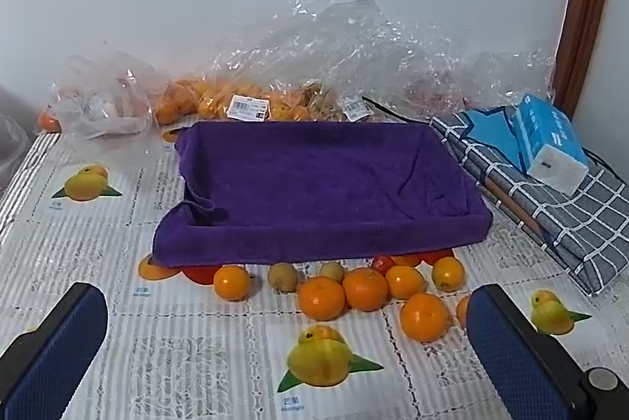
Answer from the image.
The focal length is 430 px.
- I'd like to know which is nearer the camera: the purple towel seen at [269, 191] or the orange seen at [320, 296].
- The orange
- What's the orange seen at [320, 296]'s width?
- 1.6 inches
